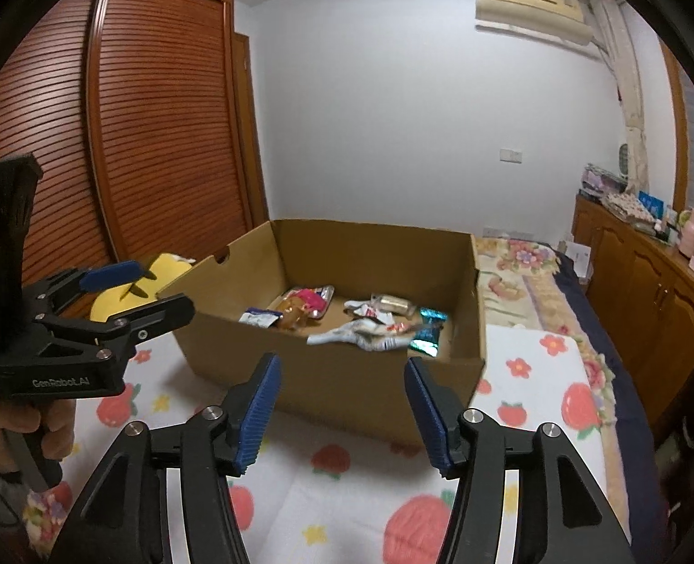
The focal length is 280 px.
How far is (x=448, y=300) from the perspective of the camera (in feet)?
1.248

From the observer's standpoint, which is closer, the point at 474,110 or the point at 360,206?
the point at 474,110

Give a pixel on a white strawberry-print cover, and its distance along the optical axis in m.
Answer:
(332, 495), 0.181 m

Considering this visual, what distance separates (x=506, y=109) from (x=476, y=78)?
0.288 m

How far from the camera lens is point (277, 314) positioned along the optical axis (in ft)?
1.158

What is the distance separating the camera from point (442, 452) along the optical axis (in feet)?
0.228

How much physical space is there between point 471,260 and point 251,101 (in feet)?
7.368

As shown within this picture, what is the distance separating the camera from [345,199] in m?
2.133

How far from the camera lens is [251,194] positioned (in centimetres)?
126.6

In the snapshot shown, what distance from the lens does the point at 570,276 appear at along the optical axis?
945 mm

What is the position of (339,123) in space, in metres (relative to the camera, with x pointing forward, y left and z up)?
(1.827, 0.053, 1.166)

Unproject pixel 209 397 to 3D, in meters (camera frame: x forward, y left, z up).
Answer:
(0.274, 0.158, -0.133)

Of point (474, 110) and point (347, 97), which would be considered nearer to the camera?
point (474, 110)

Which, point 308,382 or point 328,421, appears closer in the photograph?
point 308,382

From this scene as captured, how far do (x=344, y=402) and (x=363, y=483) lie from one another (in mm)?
78

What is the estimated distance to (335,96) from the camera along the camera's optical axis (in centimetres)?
171.9

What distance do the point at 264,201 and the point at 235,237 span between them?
1058mm

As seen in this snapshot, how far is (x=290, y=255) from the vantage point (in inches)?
17.49
